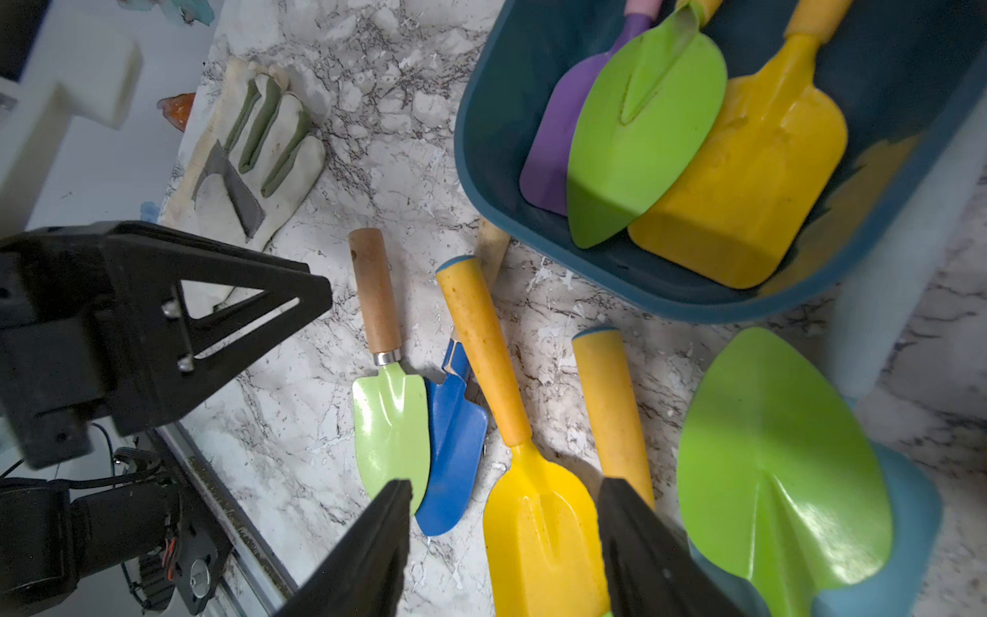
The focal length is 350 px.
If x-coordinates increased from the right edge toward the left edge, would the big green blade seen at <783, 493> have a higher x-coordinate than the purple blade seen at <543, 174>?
No.
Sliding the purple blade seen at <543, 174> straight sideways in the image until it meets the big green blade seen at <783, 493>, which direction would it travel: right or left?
Right.
